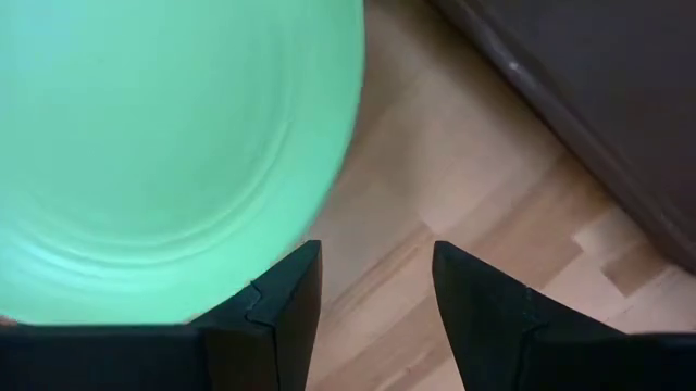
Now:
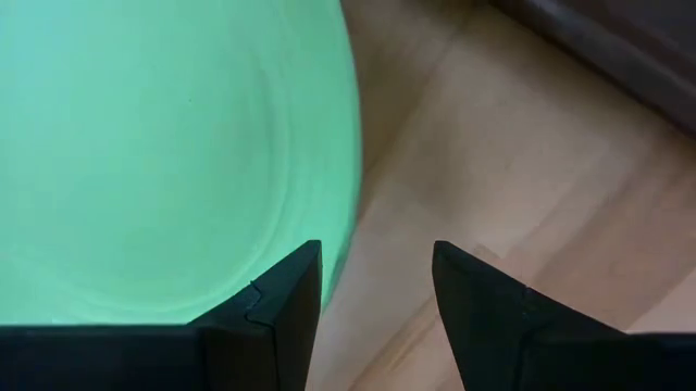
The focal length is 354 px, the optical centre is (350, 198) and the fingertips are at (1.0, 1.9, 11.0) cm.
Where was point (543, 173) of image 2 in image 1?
[477, 173]
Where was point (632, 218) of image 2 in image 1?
[534, 218]
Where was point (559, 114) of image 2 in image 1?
[494, 131]
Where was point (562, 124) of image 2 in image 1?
[495, 138]
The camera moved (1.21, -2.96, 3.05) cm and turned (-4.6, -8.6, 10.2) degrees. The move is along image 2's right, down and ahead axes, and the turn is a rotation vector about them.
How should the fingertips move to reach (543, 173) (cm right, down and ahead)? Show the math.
Same point in image 1: (477, 173)
Lens distortion: small
With the camera's turn undone = (477, 173) rotated by (4.6, 8.6, -10.2) degrees = (533, 113)
Disparity in y = 113 - 173 = -60 px
Pixels from centre = 113 - 198 = -85 px
Depth = (focal length * move down - pixels from centre * move ahead) / disparity = (354 * (-2.96) - (-85) * 3.05) / (-60) = (-1047.84 - (-259.25)) / (-60) = -788.59 / (-60) = 13.1 cm
Right of the camera = (x - centre x) * depth / focal length = (543 - 350) * 13.1 / 354 = 7.1 cm
Down from the camera = (y - centre y) * depth / focal length = (173 - 198) * 13.1 / 354 = -0.9 cm
Offset = (right, down, depth) - fingertips = (7.1, -0.9, 13.1) - (1.0, 1.9, 11.0) = (6.1, -2.8, 2.1) cm
Between the fingers? no
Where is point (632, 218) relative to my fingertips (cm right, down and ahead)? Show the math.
Same point in image 1: (534, 218)
Lens distortion: small
With the camera's turn undone = (534, 218) rotated by (4.6, 8.6, -10.2) degrees = (606, 149)
Disparity in y = 149 - 218 = -69 px
Pixels from centre = 149 - 198 = -49 px
Depth = (focal length * move down - pixels from centre * move ahead) / disparity = (354 * (-2.96) - (-49) * 3.05) / (-69) = (-1047.84 - (-149.45)) / (-69) = -898.39 / (-69) = 13.0 cm
Right of the camera ≈ 10.5 cm
Down from the camera ≈ 0.8 cm
Offset = (right, down, depth) - fingertips = (10.5, 0.8, 13.0) - (1.0, 1.9, 11.0) = (9.5, -1.1, 2.0) cm
Between the fingers? no
